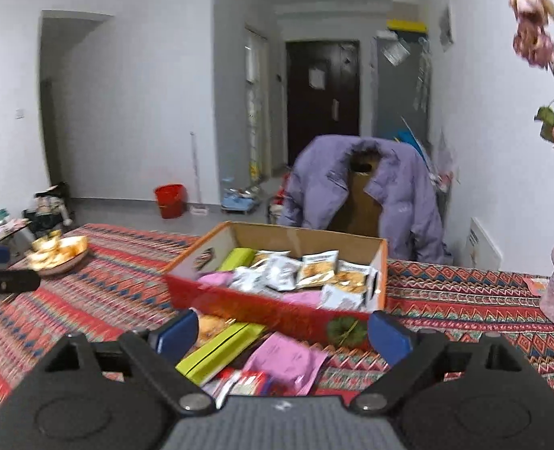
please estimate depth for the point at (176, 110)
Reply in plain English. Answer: Close to 2.7 meters.
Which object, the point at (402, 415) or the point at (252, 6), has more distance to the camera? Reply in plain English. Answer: I think the point at (252, 6).
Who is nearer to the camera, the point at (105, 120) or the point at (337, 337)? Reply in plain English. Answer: Closer: the point at (337, 337)
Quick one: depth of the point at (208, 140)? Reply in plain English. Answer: It's roughly 2.8 meters from the lens.
